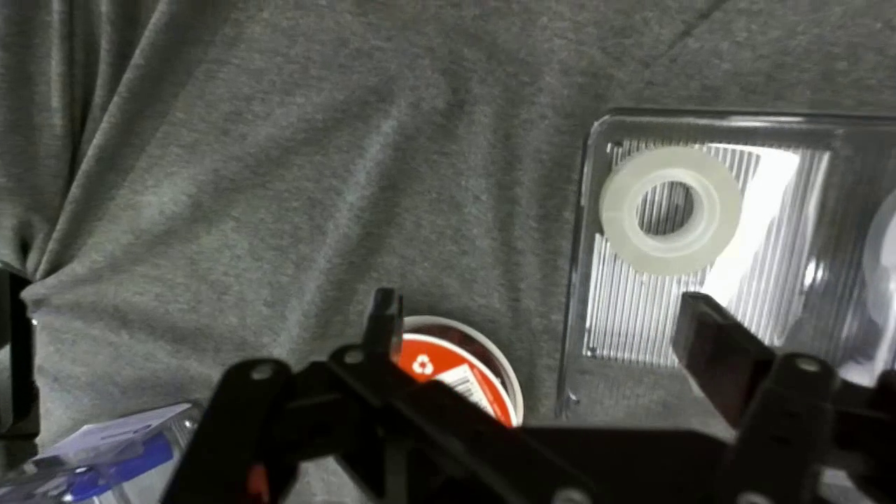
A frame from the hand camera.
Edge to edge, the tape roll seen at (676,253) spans 0.06 m.
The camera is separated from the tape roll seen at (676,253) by 0.23 m.
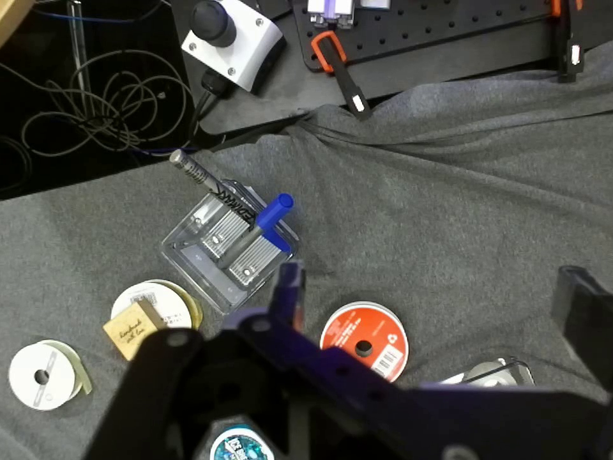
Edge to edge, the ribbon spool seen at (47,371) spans 0.10 m.
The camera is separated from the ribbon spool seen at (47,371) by 0.60 m.
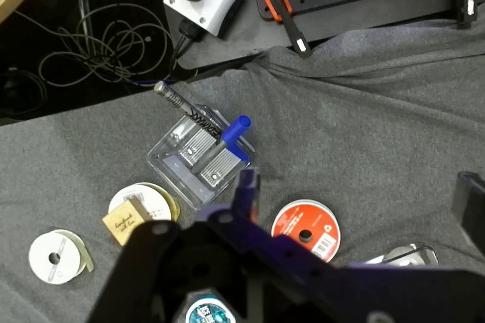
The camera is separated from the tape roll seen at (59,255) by 0.60 m.
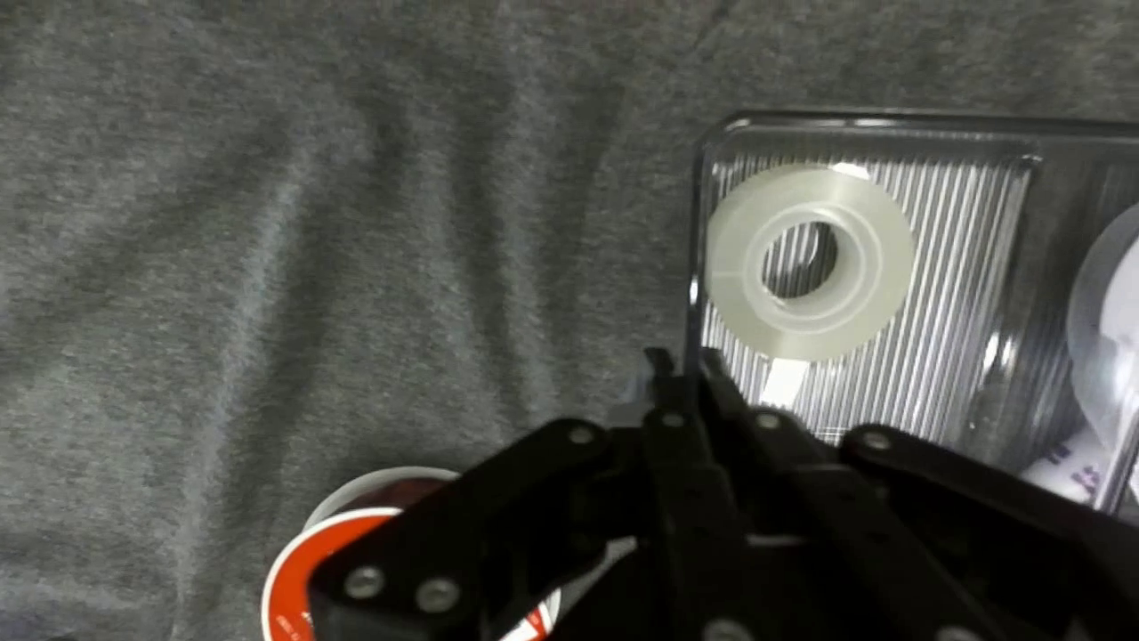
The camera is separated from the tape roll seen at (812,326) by 0.20 m.
